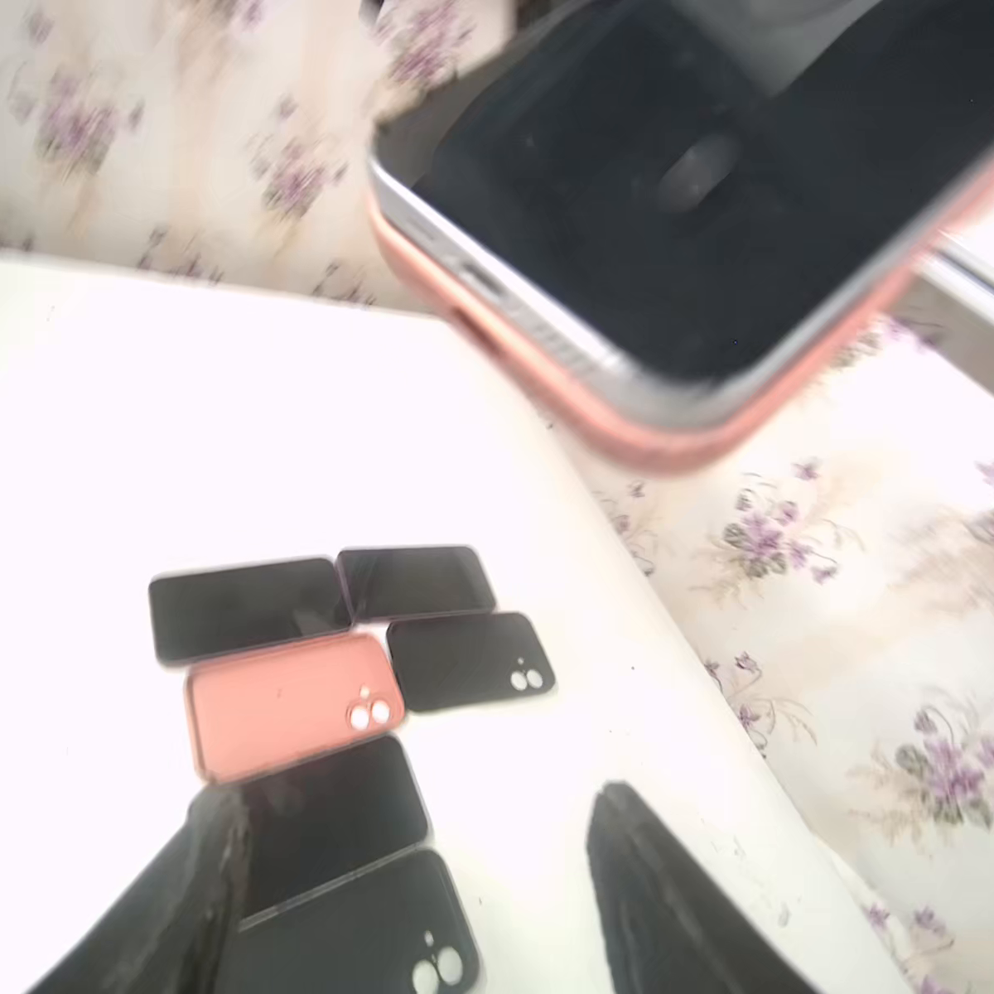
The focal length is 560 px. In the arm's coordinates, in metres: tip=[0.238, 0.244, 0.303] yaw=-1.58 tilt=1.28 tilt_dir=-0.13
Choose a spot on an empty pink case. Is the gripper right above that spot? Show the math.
Empty pink case: pixel (295, 705)
Spot straight below the gripper: below the image
Offset right in the image ≈ 0.028 m
Offset up in the image ≈ 0.153 m
Image right, in the arm's axes = (cos(yaw), sin(yaw)) = (cos(-1.58), sin(-1.58)) = (-0.009, -1.000)
Image up, in the arm's axes = (-sin(yaw), cos(yaw)) = (1.000, -0.009)
Move = offset right * image right + offset up * image up = 0.028 * (-0.009, -1.000) + 0.153 * (1.000, -0.009) = (0.153, -0.029) m
Goal = tip + move = (0.238, 0.244) + (0.153, -0.029) = (0.391, 0.215) m
Distance to move = sqrt(0.153^2 + (-0.029)^2) = 0.156 m
Lined up (within 0.02 m)? 0.156 >= 0.02, so no
